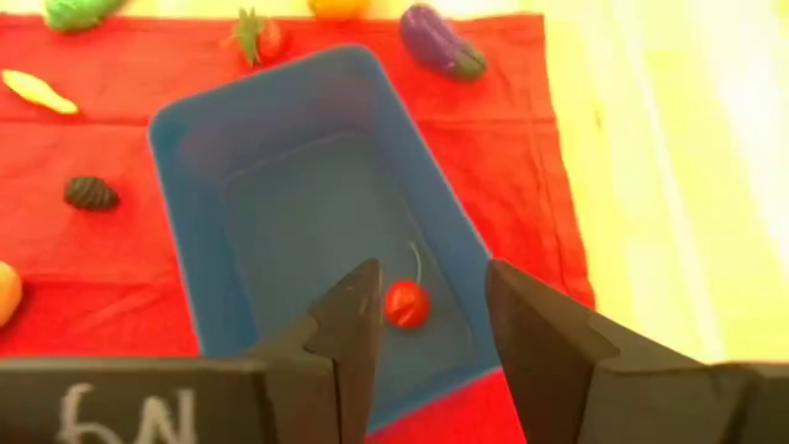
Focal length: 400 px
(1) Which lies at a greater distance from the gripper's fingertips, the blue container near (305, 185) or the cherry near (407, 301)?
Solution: blue container
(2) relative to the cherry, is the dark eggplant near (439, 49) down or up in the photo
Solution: up
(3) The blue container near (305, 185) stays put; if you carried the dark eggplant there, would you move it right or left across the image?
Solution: left
